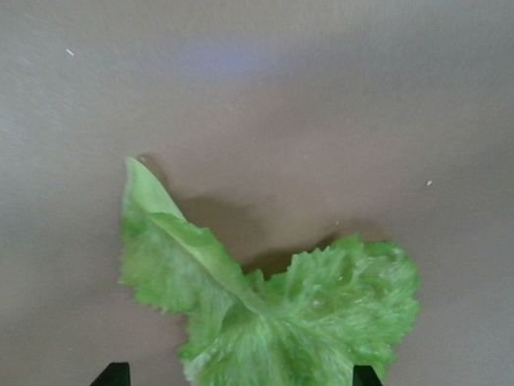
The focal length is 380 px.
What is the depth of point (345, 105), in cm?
16.2
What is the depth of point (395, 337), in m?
0.203
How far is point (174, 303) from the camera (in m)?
0.184
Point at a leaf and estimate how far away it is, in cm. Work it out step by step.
Pixel: (267, 321)
Endpoints: (121, 271), (391, 359)
Span in the image = sqrt((391 - 121)^2 + (359 - 271)^2) = 284 px
True span: about 14.9 cm
Depth = focal length * true span / span in the image = 380 * 14.9 / 284 = 19.9 cm
